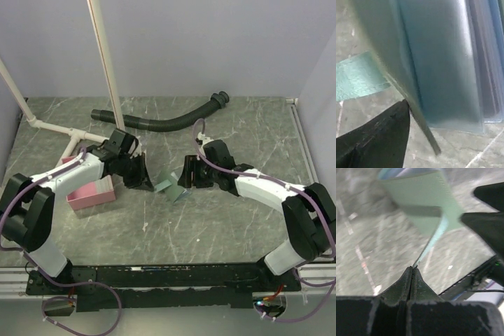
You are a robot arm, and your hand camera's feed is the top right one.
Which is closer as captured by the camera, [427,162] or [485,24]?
[485,24]

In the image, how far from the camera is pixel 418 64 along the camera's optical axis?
18.6cm

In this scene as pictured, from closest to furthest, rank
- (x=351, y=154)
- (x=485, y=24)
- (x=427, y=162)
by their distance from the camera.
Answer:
(x=351, y=154) → (x=485, y=24) → (x=427, y=162)

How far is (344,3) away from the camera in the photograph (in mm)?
262

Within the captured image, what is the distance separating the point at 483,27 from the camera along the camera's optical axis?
0.167 m

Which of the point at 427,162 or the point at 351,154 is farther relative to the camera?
the point at 427,162

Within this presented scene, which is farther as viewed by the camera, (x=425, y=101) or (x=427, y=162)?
(x=427, y=162)

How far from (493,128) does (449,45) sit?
0.070m

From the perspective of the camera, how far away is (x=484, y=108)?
0.175 meters

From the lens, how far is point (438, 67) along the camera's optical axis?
0.586ft

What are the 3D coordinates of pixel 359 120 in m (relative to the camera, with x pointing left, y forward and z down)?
(0.051, 0.281, 0.032)

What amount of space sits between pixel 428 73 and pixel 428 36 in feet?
0.072

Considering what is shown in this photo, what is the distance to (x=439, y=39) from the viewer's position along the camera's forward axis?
17.5 cm

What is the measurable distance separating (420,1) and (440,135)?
10.4 centimetres

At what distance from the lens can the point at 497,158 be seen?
0.208 meters

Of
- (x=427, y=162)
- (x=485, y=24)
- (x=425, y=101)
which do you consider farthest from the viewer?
(x=427, y=162)

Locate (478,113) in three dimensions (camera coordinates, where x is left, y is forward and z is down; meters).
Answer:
(-0.033, 0.172, 0.017)

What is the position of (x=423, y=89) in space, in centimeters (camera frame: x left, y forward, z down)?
(-0.3, 18.7, 0.3)

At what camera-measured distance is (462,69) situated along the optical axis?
170 mm

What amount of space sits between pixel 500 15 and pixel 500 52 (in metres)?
0.024

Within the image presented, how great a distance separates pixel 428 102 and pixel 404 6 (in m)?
0.059

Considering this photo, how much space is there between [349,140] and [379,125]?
0.053 feet

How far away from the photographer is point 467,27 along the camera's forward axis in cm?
16.3
